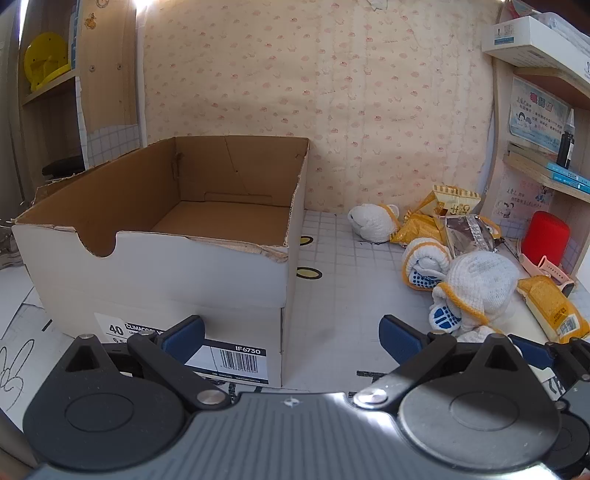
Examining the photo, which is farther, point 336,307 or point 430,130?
point 430,130

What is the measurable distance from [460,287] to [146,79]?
1.695 ft

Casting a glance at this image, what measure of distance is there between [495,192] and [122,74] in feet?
2.097

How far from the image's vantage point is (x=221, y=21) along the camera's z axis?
29.5 centimetres

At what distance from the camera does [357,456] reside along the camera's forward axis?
0.038m

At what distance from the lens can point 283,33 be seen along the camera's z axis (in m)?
0.301

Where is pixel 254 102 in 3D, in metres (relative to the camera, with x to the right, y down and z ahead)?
(-0.054, -0.216, 0.361)

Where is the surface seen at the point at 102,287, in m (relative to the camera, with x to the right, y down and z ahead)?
(-0.117, 0.023, 0.140)

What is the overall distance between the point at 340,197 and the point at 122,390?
415 millimetres

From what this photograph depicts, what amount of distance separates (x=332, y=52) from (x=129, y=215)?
346mm

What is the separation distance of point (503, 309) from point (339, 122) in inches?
12.61

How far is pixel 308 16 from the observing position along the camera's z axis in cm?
28.1

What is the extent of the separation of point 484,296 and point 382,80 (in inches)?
12.31

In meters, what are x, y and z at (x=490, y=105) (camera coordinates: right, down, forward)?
(0.306, -0.221, 0.293)

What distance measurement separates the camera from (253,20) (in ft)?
0.963

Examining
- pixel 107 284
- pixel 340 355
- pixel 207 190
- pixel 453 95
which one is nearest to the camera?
pixel 107 284

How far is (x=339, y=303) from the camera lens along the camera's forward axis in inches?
10.39

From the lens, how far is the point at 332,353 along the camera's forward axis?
0.212 meters

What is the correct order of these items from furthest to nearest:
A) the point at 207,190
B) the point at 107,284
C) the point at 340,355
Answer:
the point at 207,190 > the point at 340,355 > the point at 107,284

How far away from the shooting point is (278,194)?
42.1 cm

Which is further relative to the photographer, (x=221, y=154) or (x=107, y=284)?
(x=221, y=154)

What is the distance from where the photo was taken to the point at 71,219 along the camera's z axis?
19.3cm

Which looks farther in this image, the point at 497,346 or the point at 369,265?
the point at 369,265
